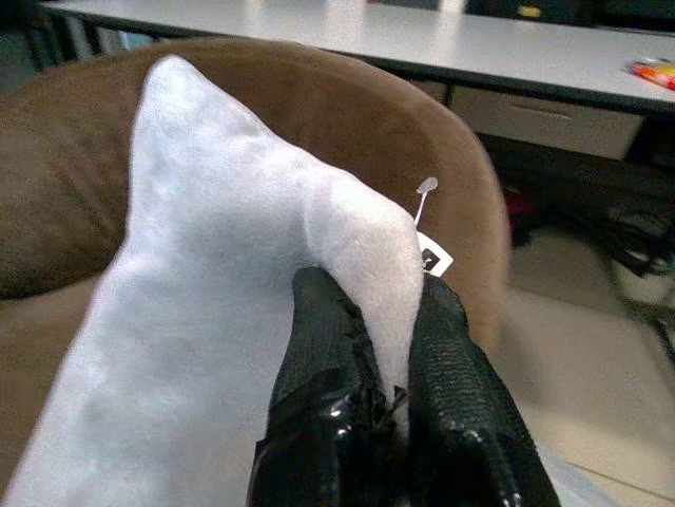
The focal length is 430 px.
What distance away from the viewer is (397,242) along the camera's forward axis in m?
0.07

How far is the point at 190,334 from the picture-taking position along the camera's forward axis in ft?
0.37

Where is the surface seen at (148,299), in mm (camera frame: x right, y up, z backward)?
(-53, -14, -121)

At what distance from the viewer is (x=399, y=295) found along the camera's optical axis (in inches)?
2.68

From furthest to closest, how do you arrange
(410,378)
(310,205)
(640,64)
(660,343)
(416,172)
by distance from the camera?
1. (660,343)
2. (640,64)
3. (416,172)
4. (310,205)
5. (410,378)

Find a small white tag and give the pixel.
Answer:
(431,255)

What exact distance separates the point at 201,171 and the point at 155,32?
0.94 m

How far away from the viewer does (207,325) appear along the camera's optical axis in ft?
0.37

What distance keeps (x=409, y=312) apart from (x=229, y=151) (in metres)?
0.07

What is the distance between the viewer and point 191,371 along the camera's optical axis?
10.9cm

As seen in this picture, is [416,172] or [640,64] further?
[640,64]

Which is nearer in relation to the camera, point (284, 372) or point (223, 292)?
point (284, 372)

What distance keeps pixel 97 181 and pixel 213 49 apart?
30.1 centimetres

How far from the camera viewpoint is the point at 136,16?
0.91 metres

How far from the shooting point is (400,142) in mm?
596

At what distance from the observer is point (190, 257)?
116 millimetres

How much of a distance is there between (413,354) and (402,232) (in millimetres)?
22

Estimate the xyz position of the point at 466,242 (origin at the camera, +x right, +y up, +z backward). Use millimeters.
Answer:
(144, 9, -477)
